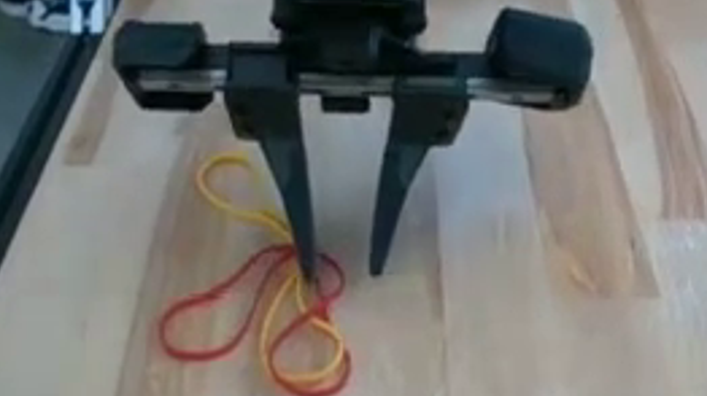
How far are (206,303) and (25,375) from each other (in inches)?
2.88

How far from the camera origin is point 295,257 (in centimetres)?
37.0

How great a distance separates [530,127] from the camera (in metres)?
0.439

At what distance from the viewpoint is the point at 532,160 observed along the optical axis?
419 millimetres

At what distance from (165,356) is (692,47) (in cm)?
33.8

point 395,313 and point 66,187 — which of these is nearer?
point 395,313

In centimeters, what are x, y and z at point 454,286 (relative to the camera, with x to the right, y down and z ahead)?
(4.1, 3.6, 35.3)

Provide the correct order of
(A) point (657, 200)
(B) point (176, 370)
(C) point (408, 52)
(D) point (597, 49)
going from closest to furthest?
(B) point (176, 370) → (C) point (408, 52) → (A) point (657, 200) → (D) point (597, 49)

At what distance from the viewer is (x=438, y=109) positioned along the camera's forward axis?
0.341 metres

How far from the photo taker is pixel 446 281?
0.356 m

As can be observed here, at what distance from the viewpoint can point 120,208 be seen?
0.397 meters

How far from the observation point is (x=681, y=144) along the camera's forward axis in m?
0.425

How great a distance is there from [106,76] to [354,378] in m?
0.252

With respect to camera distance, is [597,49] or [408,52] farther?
[597,49]

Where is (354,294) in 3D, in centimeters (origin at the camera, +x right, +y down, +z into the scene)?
(0.0, 3.9, 35.2)

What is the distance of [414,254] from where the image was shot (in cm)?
37.0

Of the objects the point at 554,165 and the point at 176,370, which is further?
the point at 554,165

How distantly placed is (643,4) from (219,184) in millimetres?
286

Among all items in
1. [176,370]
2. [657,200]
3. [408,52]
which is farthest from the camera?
[657,200]

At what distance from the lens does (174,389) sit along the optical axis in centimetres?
31.6

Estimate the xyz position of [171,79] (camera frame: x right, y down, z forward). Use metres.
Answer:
(-0.069, -0.044, 0.342)

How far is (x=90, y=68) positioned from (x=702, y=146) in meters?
0.321

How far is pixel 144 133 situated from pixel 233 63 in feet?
0.391
